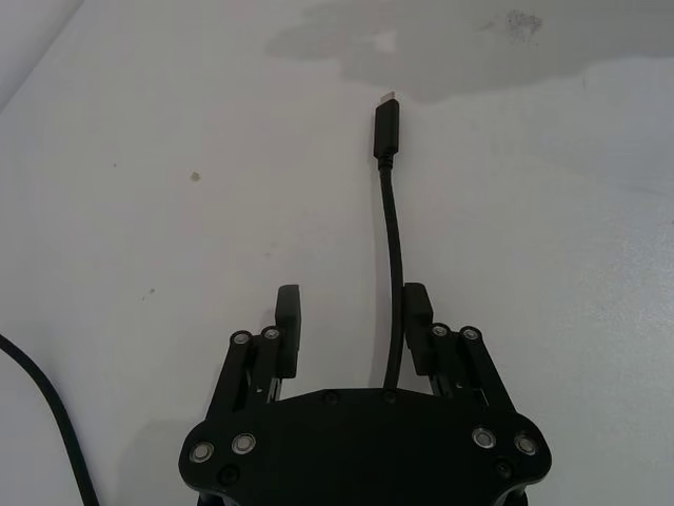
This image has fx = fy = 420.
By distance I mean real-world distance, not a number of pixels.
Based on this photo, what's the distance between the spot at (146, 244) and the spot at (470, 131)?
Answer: 17.1 centimetres.
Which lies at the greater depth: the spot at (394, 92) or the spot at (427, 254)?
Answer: The spot at (394, 92).
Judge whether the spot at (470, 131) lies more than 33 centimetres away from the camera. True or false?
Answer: False.
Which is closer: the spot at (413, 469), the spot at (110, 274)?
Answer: The spot at (413, 469).
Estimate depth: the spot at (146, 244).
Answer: 20.7 centimetres.
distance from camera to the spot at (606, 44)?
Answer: 21.8 centimetres.
